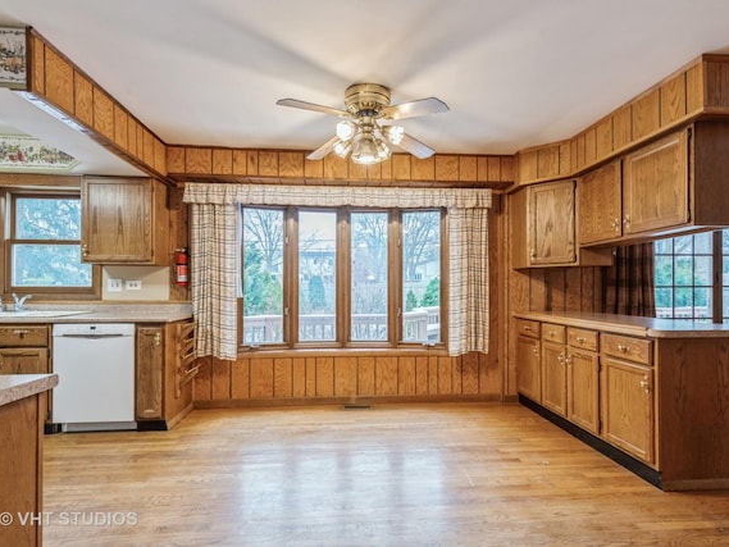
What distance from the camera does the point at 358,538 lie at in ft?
5.96

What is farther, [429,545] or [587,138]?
[587,138]

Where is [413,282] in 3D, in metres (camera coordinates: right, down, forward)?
(0.49, 0.09, 3.94)

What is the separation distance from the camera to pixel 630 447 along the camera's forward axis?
241 centimetres

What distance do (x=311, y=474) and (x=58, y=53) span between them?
2.69 meters

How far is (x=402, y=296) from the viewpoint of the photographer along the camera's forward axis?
3935 mm

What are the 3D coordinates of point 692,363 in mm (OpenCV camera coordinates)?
(1885, 516, 2249)

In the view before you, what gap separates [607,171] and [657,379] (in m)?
1.57

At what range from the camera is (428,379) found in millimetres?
3815

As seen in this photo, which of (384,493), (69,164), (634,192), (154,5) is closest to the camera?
(154,5)

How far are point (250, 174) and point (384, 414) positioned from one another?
2.42 meters

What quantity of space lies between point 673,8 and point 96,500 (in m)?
3.69

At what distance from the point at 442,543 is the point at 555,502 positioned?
2.43 ft

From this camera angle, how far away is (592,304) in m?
3.80

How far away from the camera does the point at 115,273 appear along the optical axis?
3631 millimetres

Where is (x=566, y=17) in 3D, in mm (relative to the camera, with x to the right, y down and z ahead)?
(904, -1144, 1749)

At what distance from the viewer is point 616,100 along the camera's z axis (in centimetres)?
255

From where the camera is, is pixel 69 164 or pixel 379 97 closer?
pixel 379 97

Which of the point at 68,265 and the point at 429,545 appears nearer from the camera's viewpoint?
the point at 429,545

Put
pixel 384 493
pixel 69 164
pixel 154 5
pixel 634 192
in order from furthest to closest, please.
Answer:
pixel 69 164 → pixel 634 192 → pixel 384 493 → pixel 154 5

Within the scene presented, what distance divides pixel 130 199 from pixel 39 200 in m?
1.10

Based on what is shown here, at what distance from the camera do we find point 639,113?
8.16ft

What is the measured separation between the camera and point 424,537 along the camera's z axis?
5.99 ft
